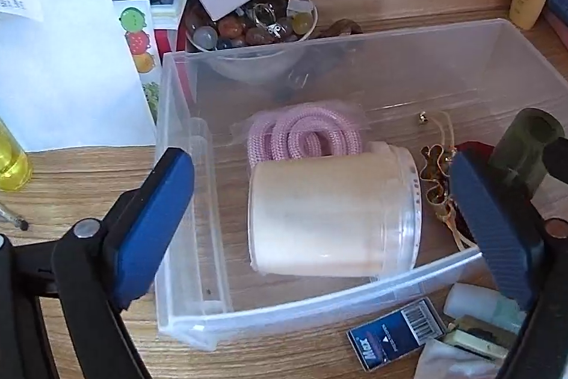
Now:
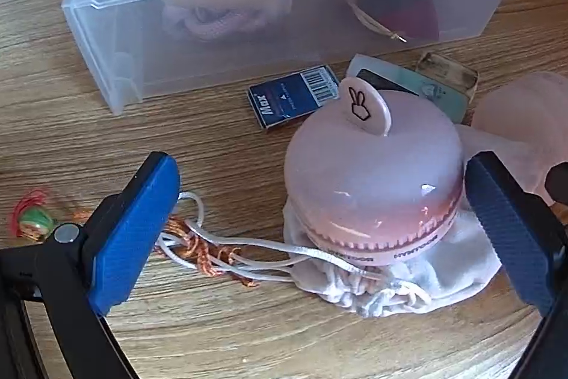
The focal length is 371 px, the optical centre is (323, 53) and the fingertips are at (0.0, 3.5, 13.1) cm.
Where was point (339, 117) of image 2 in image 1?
out of view
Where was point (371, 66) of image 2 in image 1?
[470, 304]
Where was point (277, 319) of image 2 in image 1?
out of view
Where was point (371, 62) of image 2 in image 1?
[470, 295]
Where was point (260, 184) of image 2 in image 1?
out of view
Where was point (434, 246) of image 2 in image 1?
out of view
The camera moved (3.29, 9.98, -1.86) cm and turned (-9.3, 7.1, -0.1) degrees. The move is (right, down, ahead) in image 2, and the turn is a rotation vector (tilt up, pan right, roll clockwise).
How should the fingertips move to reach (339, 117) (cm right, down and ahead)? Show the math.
In image 1: out of view, so can't triangulate
Depth by eye: about 11.7 cm
Right of the camera = (x - centre x) * depth / focal length = (339 - 323) * 11.7 / 371 = 0.5 cm
Down from the camera = (y - centre y) * depth / focal length = (117 - 53) * 11.7 / 371 = 2.0 cm
From the fingertips = (right, down, depth) - fingertips = (0.5, 2.0, 11.7) - (0.0, 3.5, 13.1) = (0.5, -1.5, -1.4) cm
If I closed now, would that point be between the fingertips? maybe
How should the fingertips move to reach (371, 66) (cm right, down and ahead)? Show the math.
In image 1: (470, 304)
Lens distortion: too large to triangulate
Depth by eye: about 20.7 cm
Right of the camera = (x - centre x) * depth / focal length = (371 - 323) * 20.7 / 371 = 2.7 cm
Down from the camera = (y - centre y) * depth / focal length = (66 - 53) * 20.7 / 371 = 0.7 cm
From the fingertips = (right, down, depth) - fingertips = (2.7, 0.7, 20.7) - (0.0, 3.5, 13.1) = (2.7, -2.8, 7.6) cm
If I closed now, would that point be between the fingertips? no
